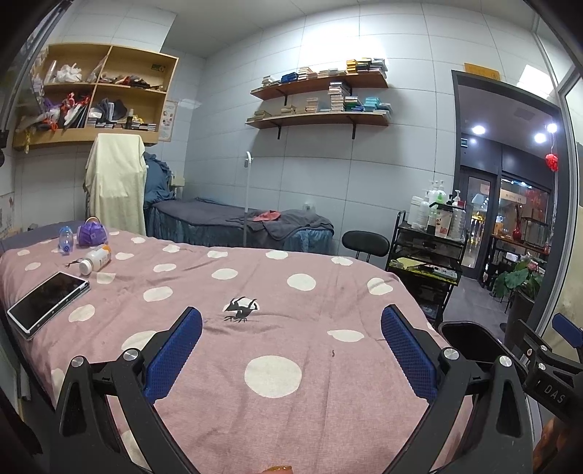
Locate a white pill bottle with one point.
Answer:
(95, 260)

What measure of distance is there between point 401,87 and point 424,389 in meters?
1.757

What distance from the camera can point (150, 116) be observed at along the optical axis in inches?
59.58

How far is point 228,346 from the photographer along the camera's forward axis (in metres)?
0.282

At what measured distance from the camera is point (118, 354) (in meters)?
0.217

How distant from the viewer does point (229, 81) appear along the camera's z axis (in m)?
2.108

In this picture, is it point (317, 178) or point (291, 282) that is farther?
point (317, 178)

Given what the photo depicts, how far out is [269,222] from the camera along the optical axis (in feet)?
3.669

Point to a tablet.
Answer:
(47, 297)

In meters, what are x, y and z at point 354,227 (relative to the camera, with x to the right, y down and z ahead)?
(0.440, -0.121, 1.549)

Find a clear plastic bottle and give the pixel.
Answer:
(66,238)

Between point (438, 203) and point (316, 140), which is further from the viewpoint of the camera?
point (316, 140)

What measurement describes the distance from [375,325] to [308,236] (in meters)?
0.840

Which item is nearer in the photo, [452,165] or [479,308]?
[452,165]

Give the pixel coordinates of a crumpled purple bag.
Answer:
(92, 232)

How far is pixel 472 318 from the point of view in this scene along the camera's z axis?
6.228 ft

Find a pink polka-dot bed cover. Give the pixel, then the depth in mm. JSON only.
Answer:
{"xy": [277, 288], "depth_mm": 494}

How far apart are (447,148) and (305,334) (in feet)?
4.710

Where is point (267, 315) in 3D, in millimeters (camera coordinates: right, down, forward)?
(-43, 122, 374)

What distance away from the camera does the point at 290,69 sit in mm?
1631

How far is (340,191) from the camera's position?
156.8 cm

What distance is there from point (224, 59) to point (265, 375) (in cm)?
337.1
